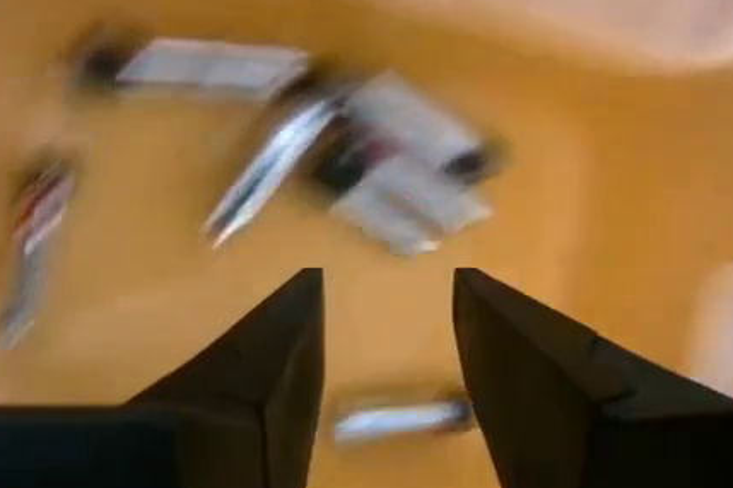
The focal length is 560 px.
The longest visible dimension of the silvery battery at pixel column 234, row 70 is 4.5 cm.
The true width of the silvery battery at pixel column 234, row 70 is 1.4 cm.
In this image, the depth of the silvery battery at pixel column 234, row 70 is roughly 14.6 cm.
